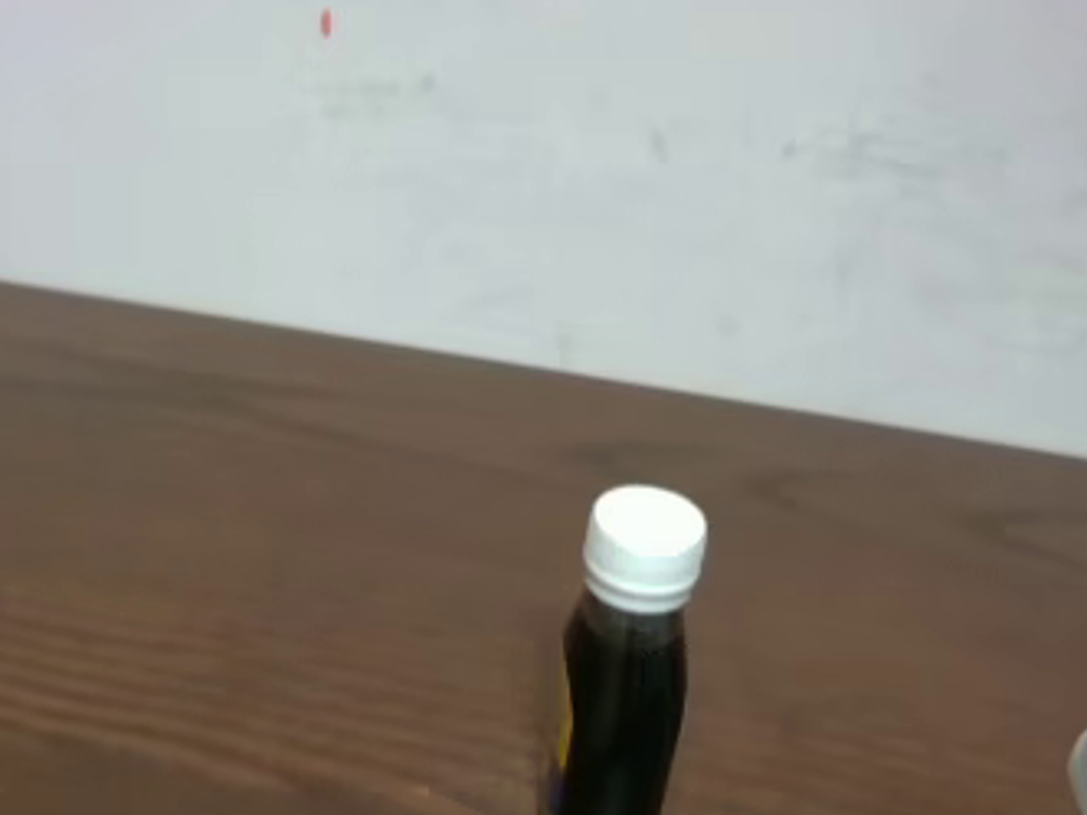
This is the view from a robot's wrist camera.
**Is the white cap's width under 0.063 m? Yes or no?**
Yes

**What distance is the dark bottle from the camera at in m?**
~0.270 m

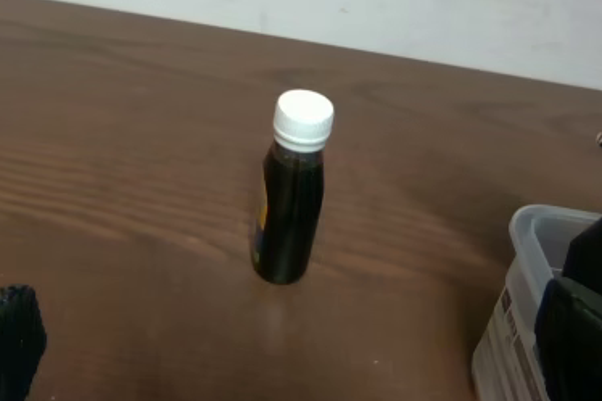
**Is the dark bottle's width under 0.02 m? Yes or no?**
No

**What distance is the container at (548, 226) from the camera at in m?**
~0.230 m

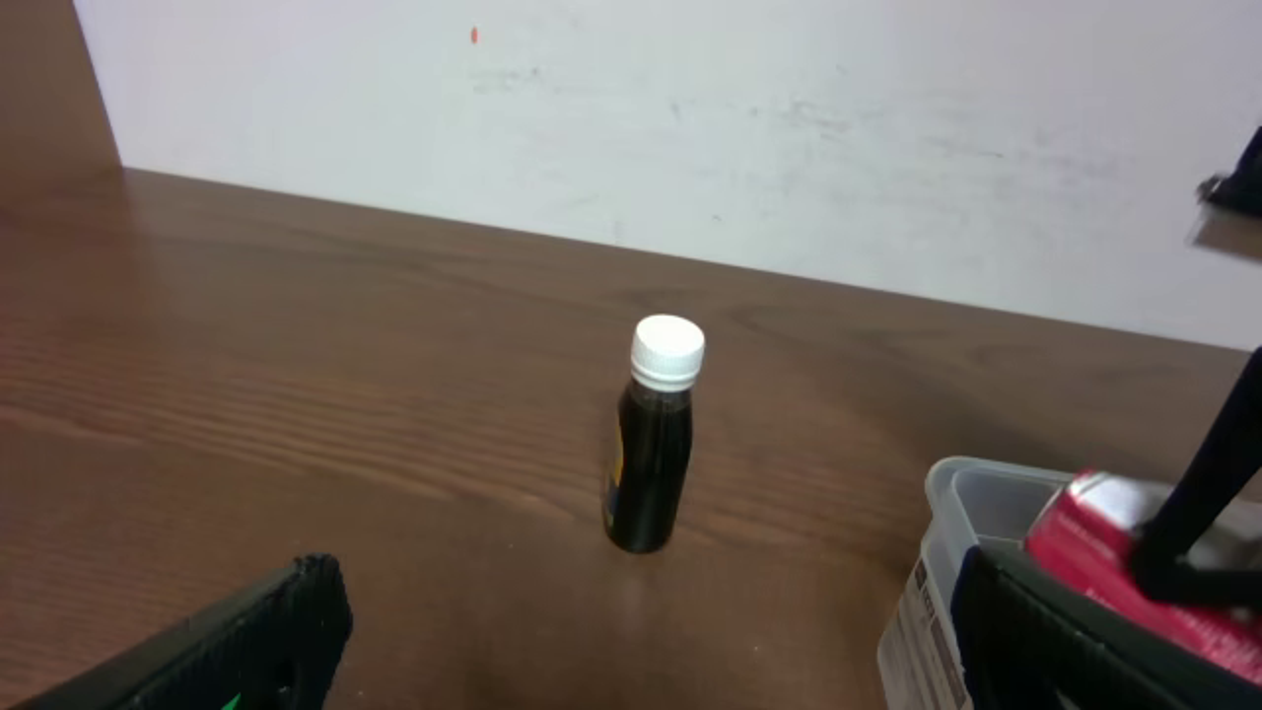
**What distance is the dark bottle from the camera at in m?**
~0.259 m

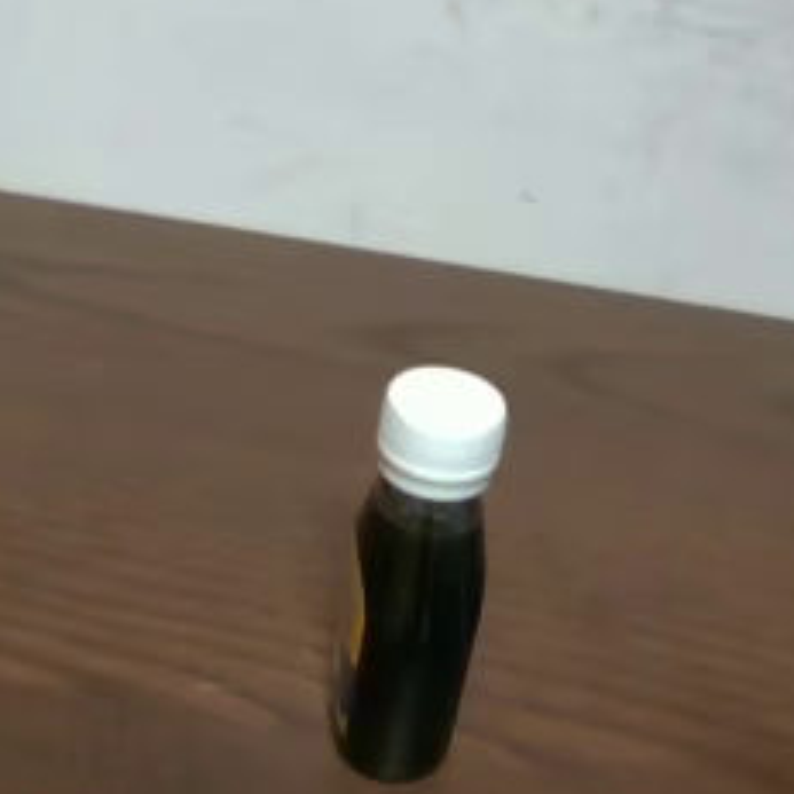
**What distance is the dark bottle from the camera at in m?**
~0.260 m

